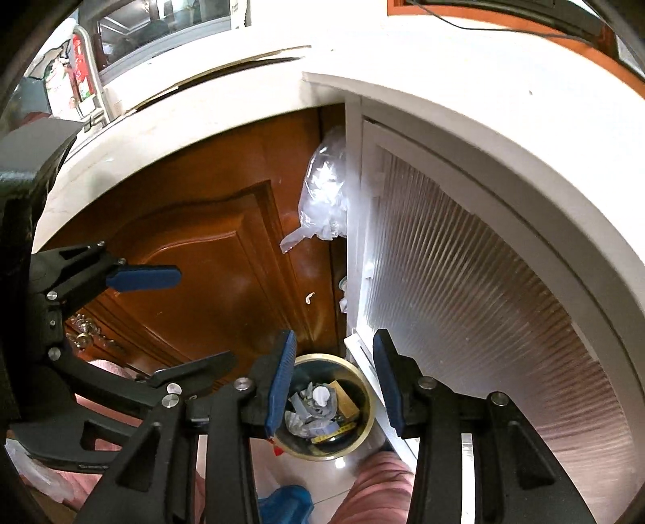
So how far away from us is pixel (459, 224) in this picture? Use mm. 128 millimeters
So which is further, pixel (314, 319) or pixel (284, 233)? Pixel (314, 319)
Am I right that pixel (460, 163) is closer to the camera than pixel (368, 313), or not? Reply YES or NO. YES
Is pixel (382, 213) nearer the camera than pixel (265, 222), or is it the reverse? Pixel (382, 213)
